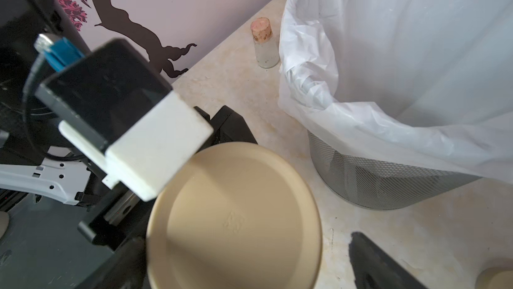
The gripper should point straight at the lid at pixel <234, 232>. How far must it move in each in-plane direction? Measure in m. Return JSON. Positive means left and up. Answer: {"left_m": 0.006, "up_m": 0.008}
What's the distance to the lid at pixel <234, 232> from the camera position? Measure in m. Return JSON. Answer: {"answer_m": 0.092}
